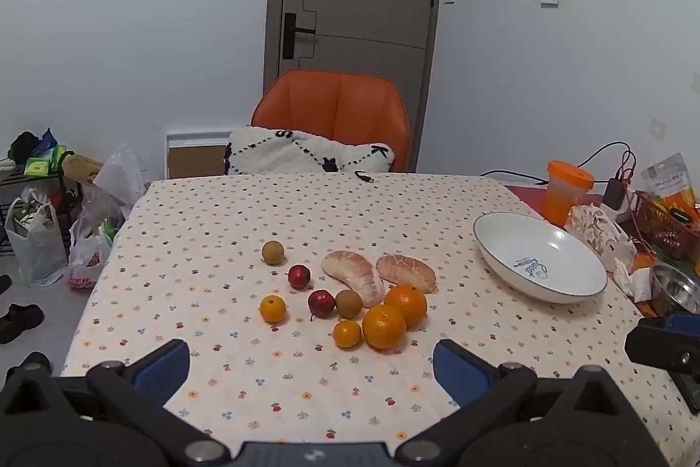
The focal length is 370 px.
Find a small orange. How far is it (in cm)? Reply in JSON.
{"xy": [412, 303], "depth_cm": 32.9}
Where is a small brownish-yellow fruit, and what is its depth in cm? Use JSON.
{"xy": [271, 251], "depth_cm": 40.8}
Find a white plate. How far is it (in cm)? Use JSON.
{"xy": [544, 262], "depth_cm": 45.3}
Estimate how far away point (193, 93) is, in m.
1.585
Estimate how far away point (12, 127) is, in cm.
136.9
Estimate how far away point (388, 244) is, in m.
0.472
